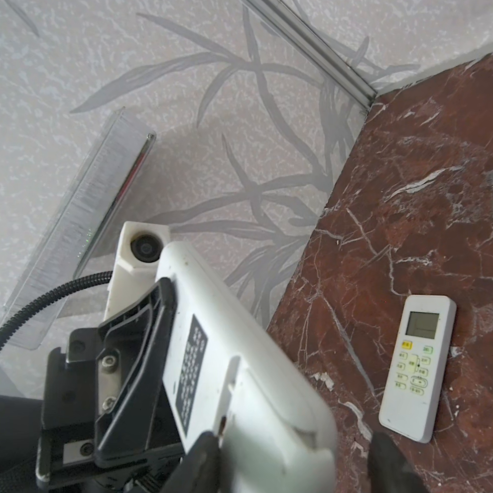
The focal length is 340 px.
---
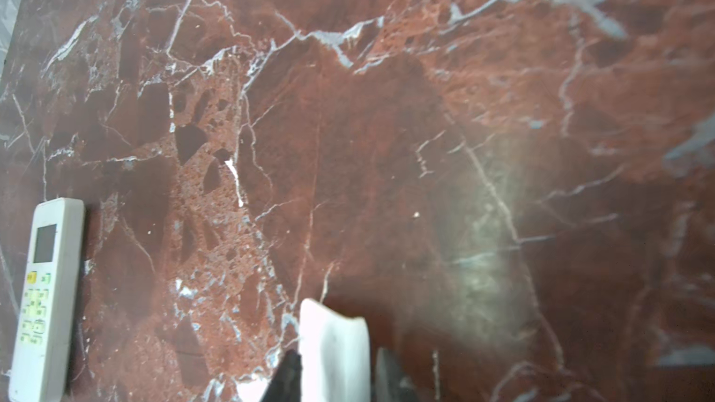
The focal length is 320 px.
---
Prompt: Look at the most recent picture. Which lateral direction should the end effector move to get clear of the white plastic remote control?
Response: right

